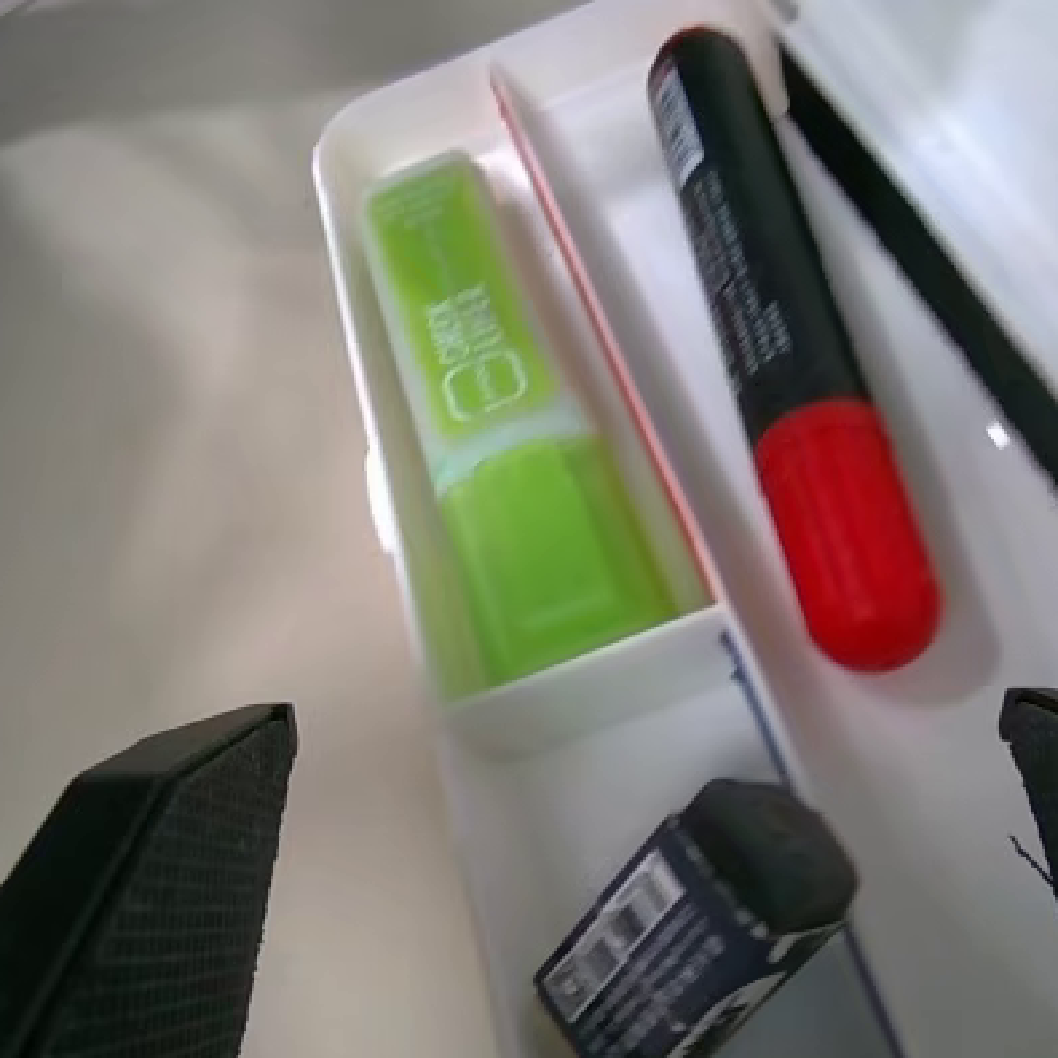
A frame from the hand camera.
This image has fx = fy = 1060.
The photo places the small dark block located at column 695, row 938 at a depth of 9.4 centimetres.
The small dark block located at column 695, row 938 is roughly 1.7 centimetres across.
